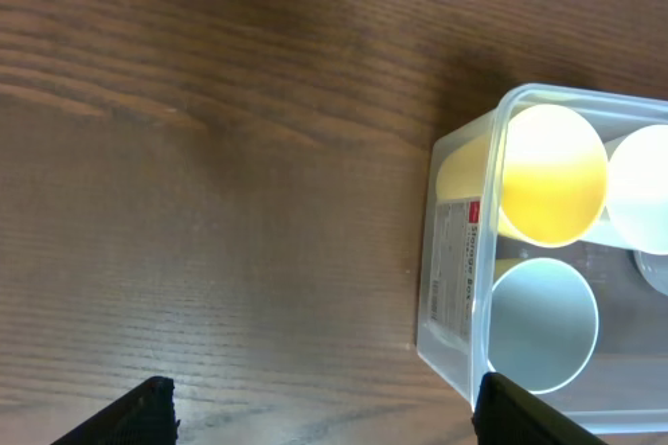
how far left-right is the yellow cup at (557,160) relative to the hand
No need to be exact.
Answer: Roughly 14 centimetres right.
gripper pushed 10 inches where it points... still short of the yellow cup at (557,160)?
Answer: Nope
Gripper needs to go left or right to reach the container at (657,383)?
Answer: Right, no doubt.
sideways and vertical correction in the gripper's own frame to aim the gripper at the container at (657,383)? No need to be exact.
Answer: Go 27 centimetres right and 17 centimetres down.
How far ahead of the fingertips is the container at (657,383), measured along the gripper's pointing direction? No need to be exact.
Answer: About 19 centimetres, forward only.
